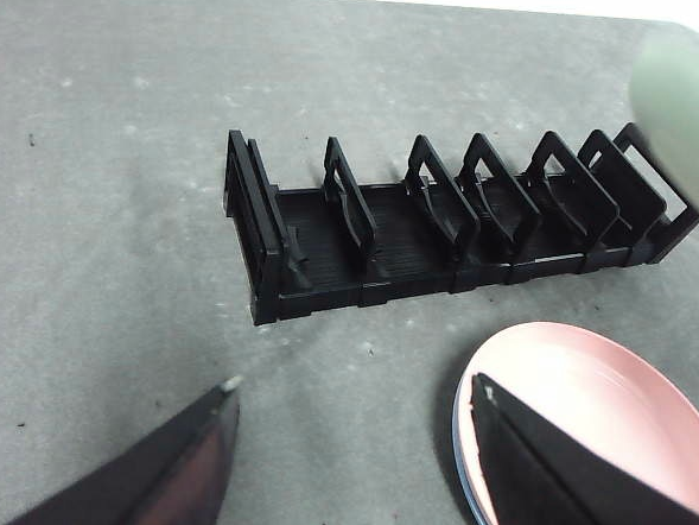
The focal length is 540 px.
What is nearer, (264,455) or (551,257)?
(264,455)

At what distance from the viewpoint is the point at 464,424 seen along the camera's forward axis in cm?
35.2

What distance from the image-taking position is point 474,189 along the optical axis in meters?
0.49

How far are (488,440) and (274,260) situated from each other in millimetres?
240

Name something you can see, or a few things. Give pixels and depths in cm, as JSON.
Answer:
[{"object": "worktop", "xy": [110, 274], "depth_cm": 38.2}]

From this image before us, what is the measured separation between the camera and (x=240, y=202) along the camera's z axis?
0.40 metres

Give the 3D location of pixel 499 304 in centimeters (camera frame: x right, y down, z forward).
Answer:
(12.4, 3.5, 44.6)

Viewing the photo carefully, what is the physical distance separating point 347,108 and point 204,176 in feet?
0.62

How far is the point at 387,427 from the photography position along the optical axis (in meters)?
0.35

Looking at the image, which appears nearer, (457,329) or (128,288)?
(128,288)

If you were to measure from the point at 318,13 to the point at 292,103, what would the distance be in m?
0.21

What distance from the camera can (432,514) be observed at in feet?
1.07

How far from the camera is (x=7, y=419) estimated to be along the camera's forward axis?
0.31 meters

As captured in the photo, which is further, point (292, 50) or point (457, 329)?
point (292, 50)

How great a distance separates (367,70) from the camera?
2.085 ft

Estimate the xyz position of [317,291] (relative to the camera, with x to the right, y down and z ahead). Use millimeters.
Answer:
(-23, 21, 386)

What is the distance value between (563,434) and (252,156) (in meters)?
0.33

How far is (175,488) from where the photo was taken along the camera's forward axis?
0.09 m
